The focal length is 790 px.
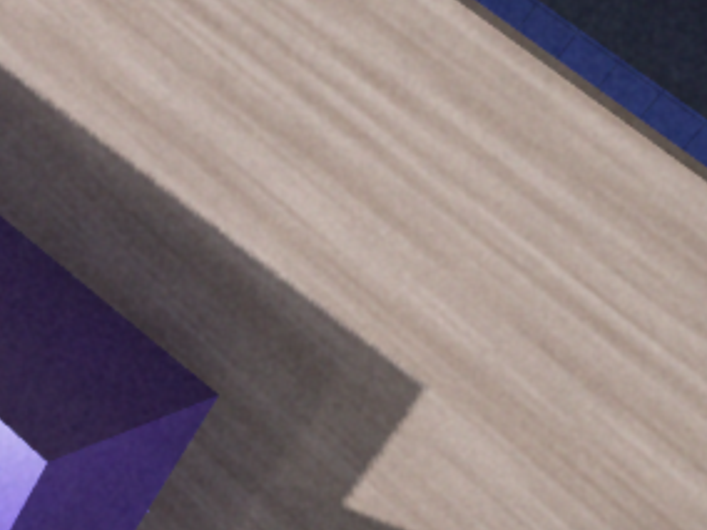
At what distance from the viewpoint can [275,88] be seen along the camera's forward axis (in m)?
0.16

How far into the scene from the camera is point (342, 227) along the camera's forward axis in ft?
0.50

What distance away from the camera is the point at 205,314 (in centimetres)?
16.4

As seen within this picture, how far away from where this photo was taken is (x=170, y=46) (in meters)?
0.16

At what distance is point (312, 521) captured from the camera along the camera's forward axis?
0.16 m

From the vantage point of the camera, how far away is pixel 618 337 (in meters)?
0.14

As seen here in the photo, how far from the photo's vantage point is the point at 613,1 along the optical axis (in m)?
0.62

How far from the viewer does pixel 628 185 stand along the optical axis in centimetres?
13.6

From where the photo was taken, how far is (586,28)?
0.80 metres
